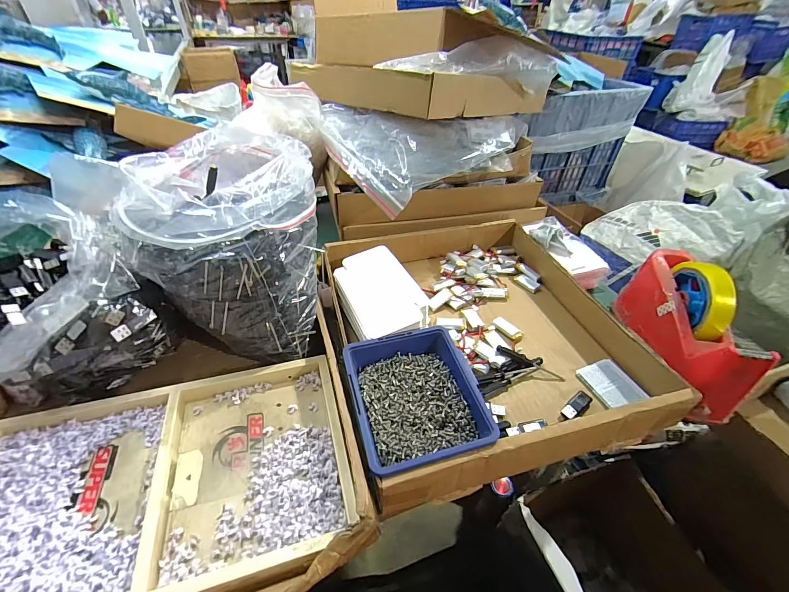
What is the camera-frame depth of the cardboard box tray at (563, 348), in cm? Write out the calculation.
Edge pixels: (372, 480), (688, 411)
Physical span across the view: about 43.5 cm
Span in pixels = sqrt((688 - 372)^2 + (480 - 411)^2) = 323 px
Focal length: about 350 px
Depth = focal length * physical span / span in pixels = 350 * 43.5 / 323 = 47.1 cm
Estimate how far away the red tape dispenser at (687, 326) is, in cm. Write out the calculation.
Edge pixels: (647, 258), (745, 397)
Physical span across the view: about 20.3 cm
Span in pixels = sqrt((745 - 647)^2 + (397 - 258)^2) = 170 px
Depth = focal length * physical span / span in pixels = 350 * 20.3 / 170 = 41.8 cm
